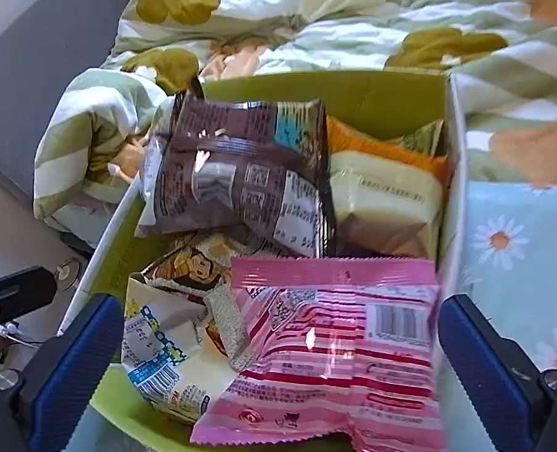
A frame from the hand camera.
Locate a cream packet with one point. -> (382, 196)
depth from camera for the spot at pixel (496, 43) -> About 27.7 in.
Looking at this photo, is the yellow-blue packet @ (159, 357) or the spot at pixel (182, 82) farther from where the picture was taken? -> The spot at pixel (182, 82) is farther.
